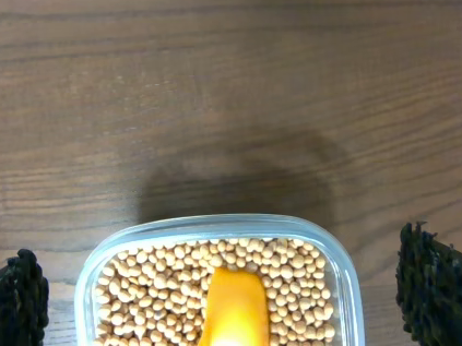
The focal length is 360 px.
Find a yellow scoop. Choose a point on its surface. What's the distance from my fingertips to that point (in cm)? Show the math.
Where the fingertips would meet: pixel (207, 277), depth: about 9.5 cm
Yellow scoop: pixel (237, 327), depth: about 18.5 cm
Ahead = object depth - fingertip depth = 18.5 - 9.5 = 9.0 cm
Right of the fingertips: about 1.5 cm
Down from the fingertips: about 6.0 cm
Straight-line distance = sqrt(ahead^2 + right^2 + down^2) = sqrt(9.0^2 + 1.5^2 + 6.0^2) = 10.9 cm
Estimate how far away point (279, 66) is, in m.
0.262
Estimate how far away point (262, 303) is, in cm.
20.2
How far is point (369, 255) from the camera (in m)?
0.263
